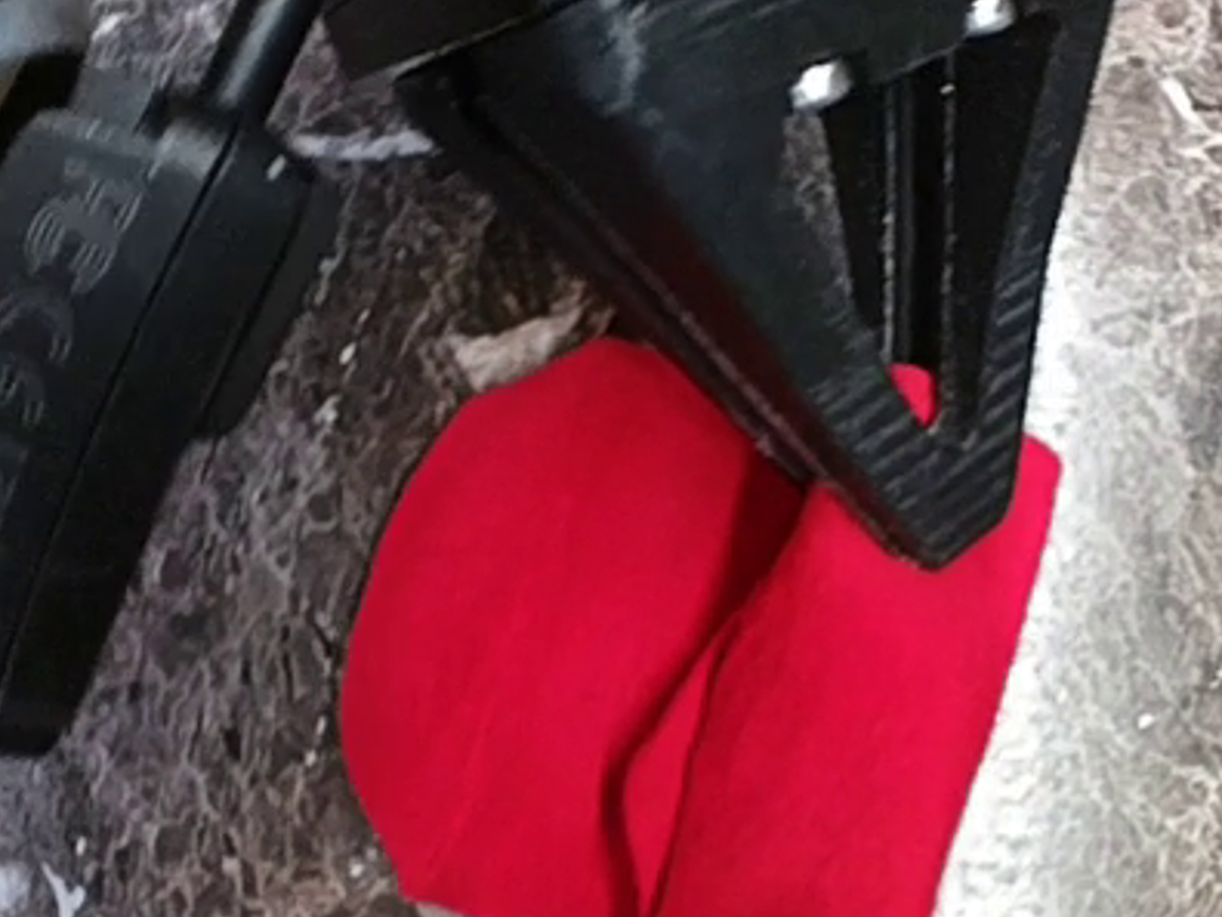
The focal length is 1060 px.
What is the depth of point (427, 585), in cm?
13.4
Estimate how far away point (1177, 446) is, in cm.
14.6
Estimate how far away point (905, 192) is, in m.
0.119
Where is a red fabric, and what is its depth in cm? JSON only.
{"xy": [668, 727], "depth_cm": 12.9}
